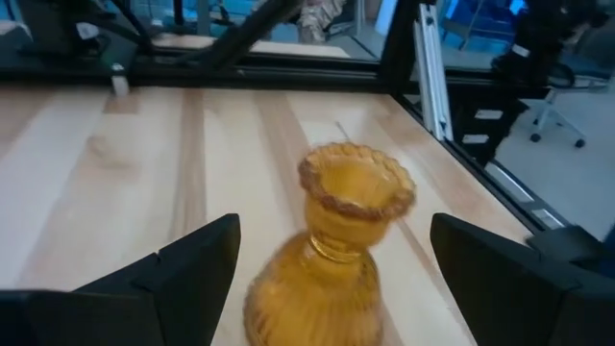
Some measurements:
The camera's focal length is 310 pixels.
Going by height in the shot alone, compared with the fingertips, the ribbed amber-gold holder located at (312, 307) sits lower.
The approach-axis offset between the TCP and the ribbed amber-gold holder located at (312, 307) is 6 mm.
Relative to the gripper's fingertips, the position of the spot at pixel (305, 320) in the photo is lower.
